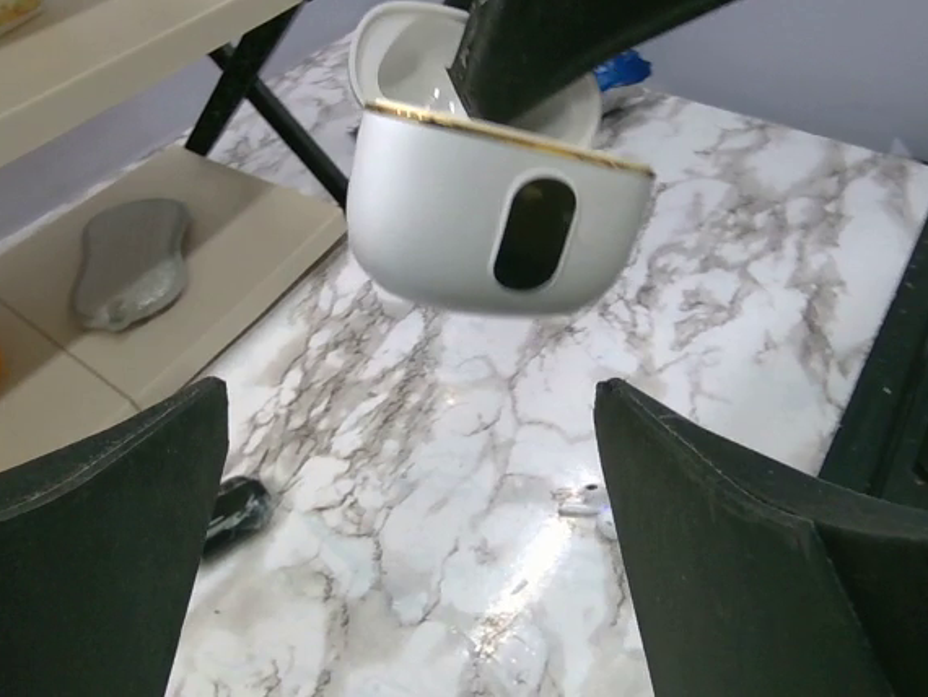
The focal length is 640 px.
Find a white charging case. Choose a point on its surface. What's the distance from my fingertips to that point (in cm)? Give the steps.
Where the fingertips would meet: pixel (411, 394), depth ≈ 14.9 cm
White charging case: pixel (476, 215), depth ≈ 9.4 cm
Ahead = object depth - fingertip depth = 9.4 - 14.9 = -5.5 cm
Right of the fingertips ≈ 1.2 cm
Down from the fingertips ≈ -3.3 cm
Total distance = √(ahead² + right² + down²) = √((-5.5)² + 1.2² + (-3.3)²) = 6.5 cm
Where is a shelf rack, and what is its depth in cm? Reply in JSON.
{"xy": [135, 8], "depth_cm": 40.0}
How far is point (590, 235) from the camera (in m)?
0.103
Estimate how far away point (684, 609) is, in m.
0.097
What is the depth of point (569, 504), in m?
0.398
